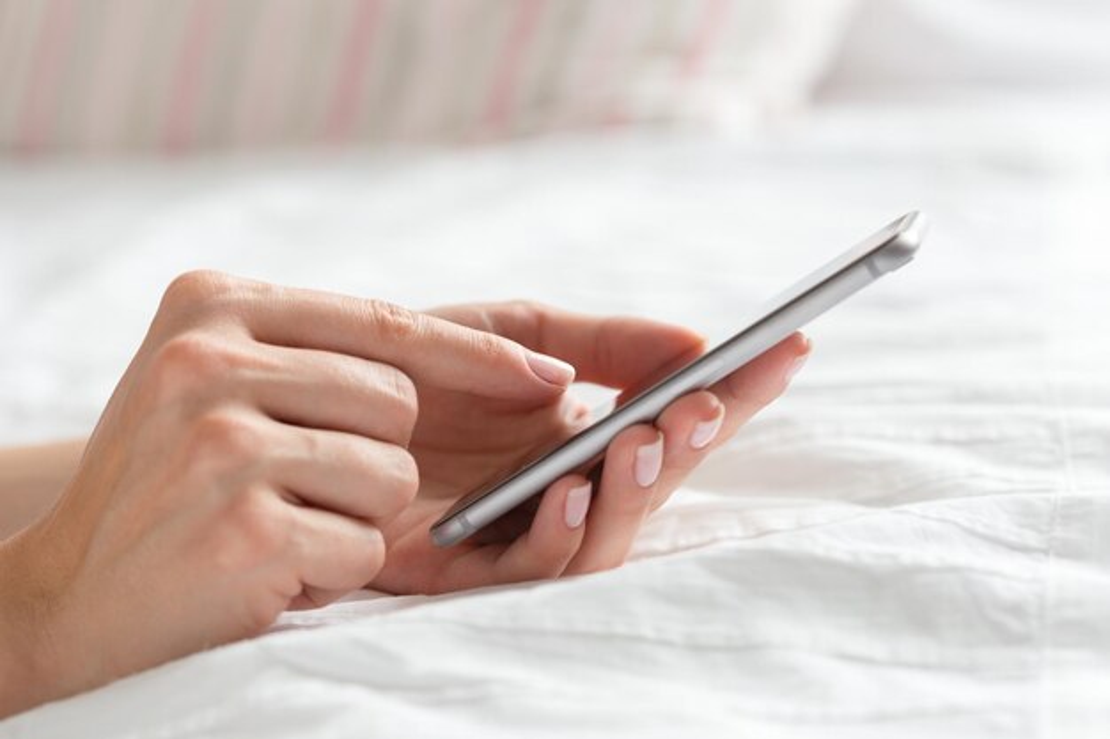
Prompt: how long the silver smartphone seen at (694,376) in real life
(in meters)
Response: It's about 0.138m long.

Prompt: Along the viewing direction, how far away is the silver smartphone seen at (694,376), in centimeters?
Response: Approximately 56.1cm.

